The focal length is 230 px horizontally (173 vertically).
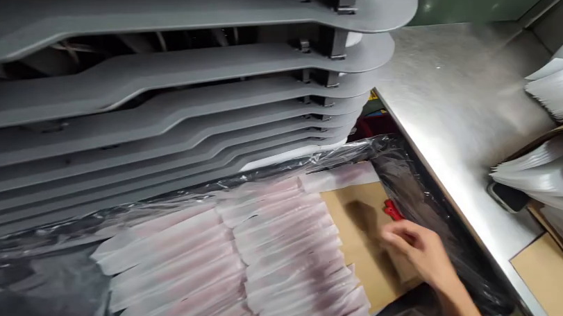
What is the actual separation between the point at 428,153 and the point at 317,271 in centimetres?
41.4

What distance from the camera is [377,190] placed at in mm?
581

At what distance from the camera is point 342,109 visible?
0.848ft

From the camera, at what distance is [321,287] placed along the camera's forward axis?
49.6 centimetres

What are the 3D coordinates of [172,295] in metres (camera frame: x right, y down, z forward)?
(-0.179, 0.333, 0.556)

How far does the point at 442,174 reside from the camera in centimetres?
30.1

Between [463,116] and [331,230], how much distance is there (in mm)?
448

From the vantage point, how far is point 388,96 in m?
0.356

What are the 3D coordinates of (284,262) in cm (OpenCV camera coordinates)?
(0.9, 28.9, 52.8)

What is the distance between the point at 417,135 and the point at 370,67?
0.223 m

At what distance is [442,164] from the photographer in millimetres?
305

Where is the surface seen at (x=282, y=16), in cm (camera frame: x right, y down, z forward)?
(0.0, -10.2, 13.2)

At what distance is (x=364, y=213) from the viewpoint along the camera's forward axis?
0.576m

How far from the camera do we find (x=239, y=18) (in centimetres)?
14.0

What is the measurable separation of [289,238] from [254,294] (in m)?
0.138

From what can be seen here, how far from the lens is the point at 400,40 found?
39.7cm
